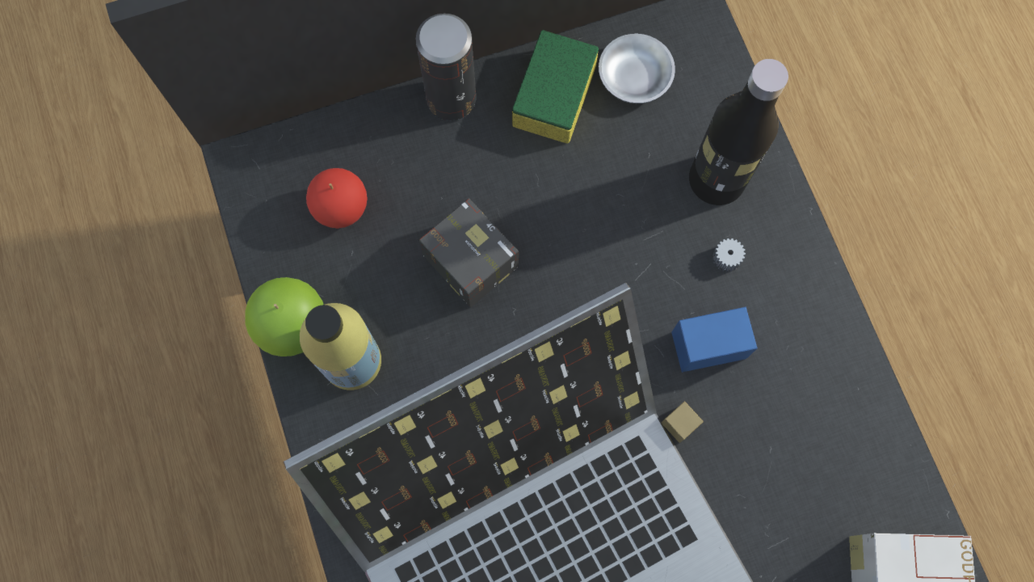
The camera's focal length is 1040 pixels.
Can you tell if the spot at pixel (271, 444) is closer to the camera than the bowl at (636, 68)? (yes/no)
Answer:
No
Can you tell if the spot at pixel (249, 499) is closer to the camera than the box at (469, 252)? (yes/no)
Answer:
No
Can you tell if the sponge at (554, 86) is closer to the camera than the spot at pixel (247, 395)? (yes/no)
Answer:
Yes
